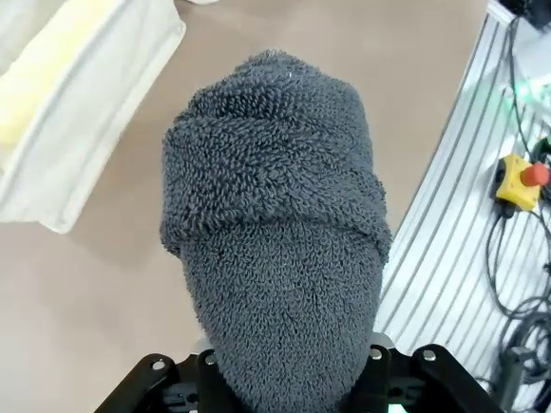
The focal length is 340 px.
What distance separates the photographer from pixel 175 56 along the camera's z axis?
370 millimetres

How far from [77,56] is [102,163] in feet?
0.475

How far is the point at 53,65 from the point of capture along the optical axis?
28.7 cm

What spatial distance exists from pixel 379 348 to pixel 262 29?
38.5 cm

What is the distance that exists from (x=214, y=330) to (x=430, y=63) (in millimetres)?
432

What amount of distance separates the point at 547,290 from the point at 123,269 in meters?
0.721

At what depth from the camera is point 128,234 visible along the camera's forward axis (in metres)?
0.351

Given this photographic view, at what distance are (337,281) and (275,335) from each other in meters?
0.021

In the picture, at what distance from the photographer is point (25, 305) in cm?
33.5

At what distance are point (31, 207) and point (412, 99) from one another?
1.398 feet

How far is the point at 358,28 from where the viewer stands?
38.8cm

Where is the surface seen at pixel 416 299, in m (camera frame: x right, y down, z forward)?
(0.224, 0.147, 0.504)

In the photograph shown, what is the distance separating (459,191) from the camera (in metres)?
0.527

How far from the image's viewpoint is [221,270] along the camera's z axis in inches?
3.42

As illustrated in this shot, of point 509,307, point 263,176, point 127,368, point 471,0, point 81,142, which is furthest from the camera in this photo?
point 509,307

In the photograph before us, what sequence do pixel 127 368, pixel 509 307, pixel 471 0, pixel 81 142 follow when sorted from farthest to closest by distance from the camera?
pixel 509 307 → pixel 471 0 → pixel 127 368 → pixel 81 142

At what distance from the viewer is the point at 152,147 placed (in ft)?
1.185

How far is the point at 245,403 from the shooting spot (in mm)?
88

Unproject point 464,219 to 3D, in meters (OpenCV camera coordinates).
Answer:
(0.318, 0.020, 0.522)

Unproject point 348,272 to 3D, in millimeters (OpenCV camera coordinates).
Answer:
(19, 17, 87)

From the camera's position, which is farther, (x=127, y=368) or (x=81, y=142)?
(x=127, y=368)

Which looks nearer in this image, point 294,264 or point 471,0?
point 294,264

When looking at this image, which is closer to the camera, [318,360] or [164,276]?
[318,360]
